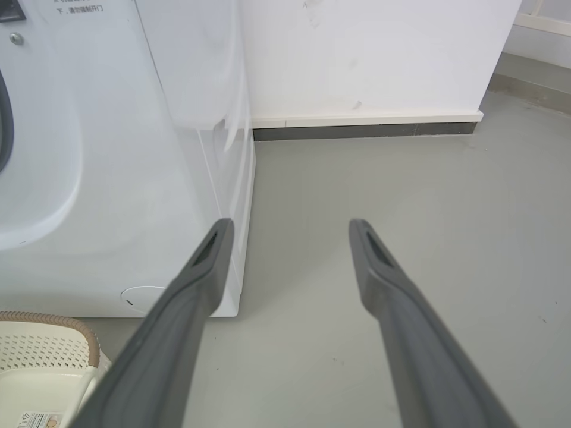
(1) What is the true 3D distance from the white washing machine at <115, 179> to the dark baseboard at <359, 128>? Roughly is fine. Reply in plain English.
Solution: A string stretched from the white washing machine at <115, 179> to the dark baseboard at <359, 128> would measure 0.75 metres.
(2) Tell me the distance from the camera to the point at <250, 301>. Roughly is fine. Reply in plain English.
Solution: The image puts the point at <250, 301> at a depth of 0.55 metres.
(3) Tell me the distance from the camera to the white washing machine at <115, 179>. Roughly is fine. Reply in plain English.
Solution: The camera is separated from the white washing machine at <115, 179> by 0.27 metres.
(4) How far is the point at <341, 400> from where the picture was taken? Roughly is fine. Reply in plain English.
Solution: The point at <341, 400> has a depth from the camera of 0.43 metres.
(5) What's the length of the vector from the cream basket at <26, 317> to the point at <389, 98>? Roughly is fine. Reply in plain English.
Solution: The actual distance between the cream basket at <26, 317> and the point at <389, 98> is close to 0.90 metres.
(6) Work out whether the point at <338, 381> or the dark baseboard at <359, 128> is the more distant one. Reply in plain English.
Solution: Measured from the camera, the farther of the point at <338, 381> and the dark baseboard at <359, 128> is the dark baseboard at <359, 128>.
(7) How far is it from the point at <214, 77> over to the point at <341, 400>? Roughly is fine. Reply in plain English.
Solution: The point at <214, 77> and the point at <341, 400> sit about 0.49 metres from each other.
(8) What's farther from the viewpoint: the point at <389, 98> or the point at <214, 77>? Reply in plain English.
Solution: Between the point at <389, 98> and the point at <214, 77>, the more distant from the lens is the point at <389, 98>.
